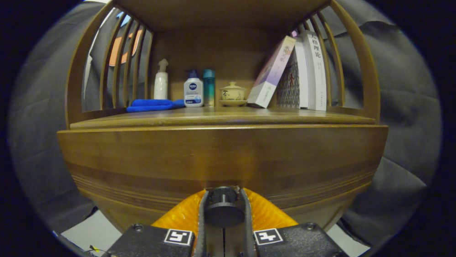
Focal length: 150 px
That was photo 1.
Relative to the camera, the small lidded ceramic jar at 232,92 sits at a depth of 40.0 cm.
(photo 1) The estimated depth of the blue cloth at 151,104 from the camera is 33.2 cm.
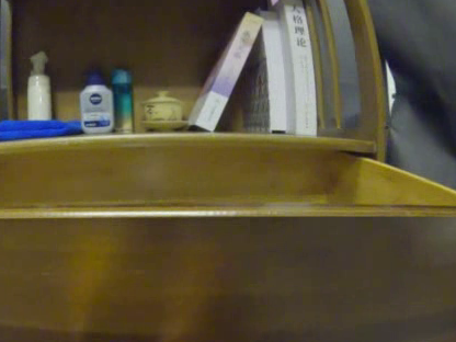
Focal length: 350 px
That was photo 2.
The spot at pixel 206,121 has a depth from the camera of 52.7 cm.
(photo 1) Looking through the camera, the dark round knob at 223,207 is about 9.7 cm away.
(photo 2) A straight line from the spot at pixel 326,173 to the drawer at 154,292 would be 34.0 cm long.
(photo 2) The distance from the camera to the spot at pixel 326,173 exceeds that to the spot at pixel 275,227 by 29.3 cm.
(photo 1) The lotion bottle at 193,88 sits 42.4 cm from the camera.
